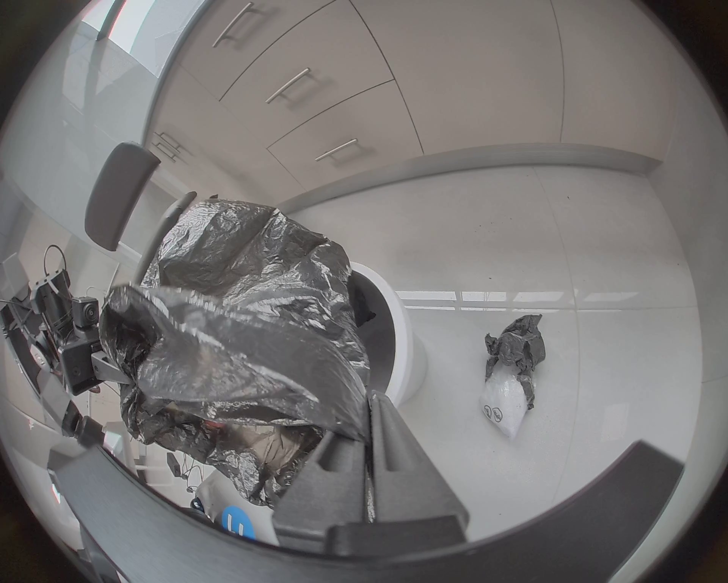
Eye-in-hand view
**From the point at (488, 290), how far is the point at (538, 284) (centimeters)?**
11.3 centimeters.

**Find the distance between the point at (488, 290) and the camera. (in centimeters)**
37.6 centimeters.

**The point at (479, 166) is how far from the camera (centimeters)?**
49.5 centimeters.

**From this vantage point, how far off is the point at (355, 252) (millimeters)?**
603 millimeters.

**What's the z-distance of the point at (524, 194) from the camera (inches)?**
15.8 inches.

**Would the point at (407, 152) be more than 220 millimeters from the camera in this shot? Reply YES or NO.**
YES.

